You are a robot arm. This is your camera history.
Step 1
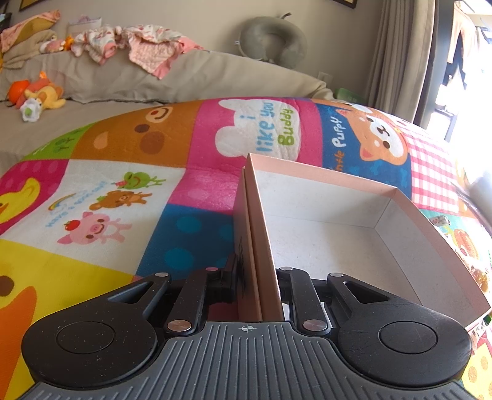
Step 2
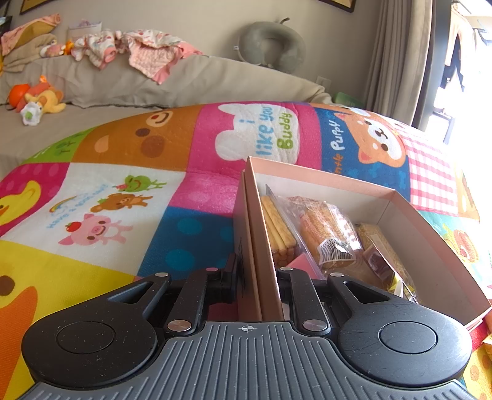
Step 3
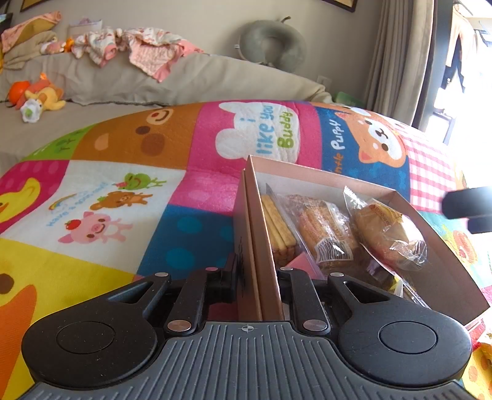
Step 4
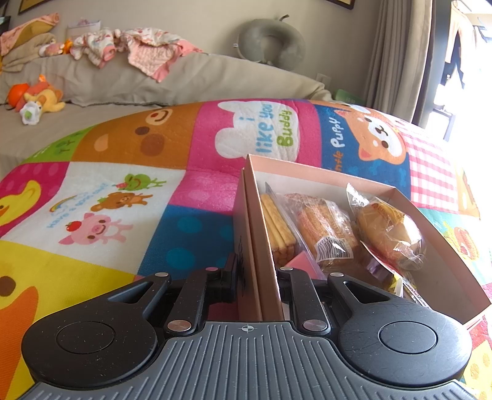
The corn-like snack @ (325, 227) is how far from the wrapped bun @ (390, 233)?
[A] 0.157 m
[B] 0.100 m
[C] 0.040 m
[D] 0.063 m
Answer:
D
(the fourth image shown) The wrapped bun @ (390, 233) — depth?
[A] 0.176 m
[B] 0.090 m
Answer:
A
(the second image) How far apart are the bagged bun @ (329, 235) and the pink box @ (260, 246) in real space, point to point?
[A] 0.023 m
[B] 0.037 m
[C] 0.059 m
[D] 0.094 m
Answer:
D
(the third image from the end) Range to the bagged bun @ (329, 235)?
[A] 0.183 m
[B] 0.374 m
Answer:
A
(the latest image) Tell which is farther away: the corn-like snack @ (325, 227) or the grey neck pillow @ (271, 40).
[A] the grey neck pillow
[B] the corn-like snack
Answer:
A
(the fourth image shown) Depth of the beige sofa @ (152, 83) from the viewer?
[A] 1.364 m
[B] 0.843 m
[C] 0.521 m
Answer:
B
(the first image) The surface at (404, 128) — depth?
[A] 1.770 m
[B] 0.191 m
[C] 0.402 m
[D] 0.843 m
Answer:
C
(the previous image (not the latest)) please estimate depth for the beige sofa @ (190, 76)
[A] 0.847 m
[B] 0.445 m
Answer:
A
